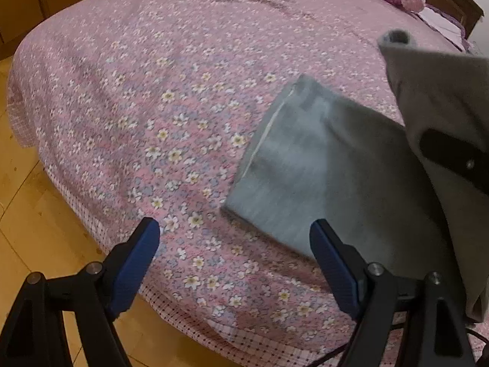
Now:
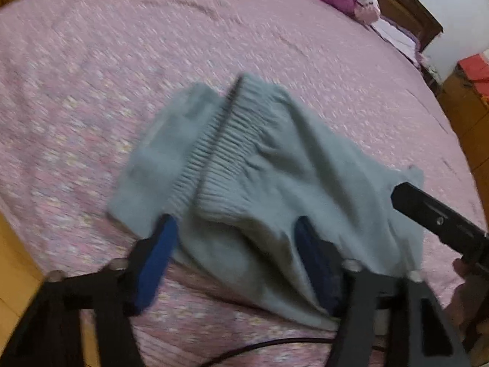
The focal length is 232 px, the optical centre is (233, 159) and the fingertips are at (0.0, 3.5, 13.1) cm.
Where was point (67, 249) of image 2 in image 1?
[174, 252]
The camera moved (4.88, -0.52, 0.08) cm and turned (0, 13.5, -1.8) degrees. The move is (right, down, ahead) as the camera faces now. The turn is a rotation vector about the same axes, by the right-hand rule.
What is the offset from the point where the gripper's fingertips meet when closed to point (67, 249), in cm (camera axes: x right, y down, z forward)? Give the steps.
In image 1: (174, 252)
Lens distortion: too large to triangulate
Depth by eye: about 12.9 cm
Right of the camera: about -12.3 cm
Down from the camera: about 6.6 cm
Offset = (right, down, depth) - fingertips = (-12.3, 6.6, 12.9) - (0.0, 3.5, 13.1) = (-12.3, 3.1, -0.2) cm
Between the fingers? no
